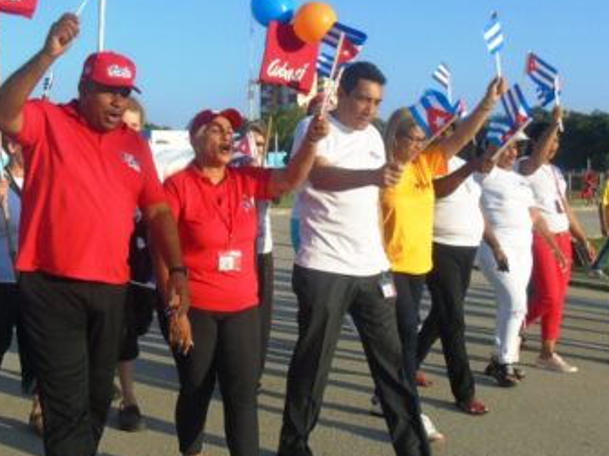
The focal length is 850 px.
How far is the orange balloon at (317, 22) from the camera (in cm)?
596.9
